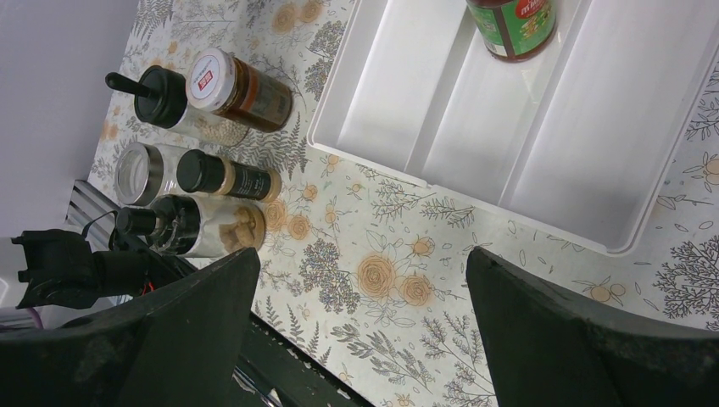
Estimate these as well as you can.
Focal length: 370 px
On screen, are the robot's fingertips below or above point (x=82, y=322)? Above
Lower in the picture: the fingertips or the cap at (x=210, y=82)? The fingertips
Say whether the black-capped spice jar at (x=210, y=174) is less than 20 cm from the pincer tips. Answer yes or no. No
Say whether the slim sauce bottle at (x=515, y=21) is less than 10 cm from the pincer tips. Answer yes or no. No
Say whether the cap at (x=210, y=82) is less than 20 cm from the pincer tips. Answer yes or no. No
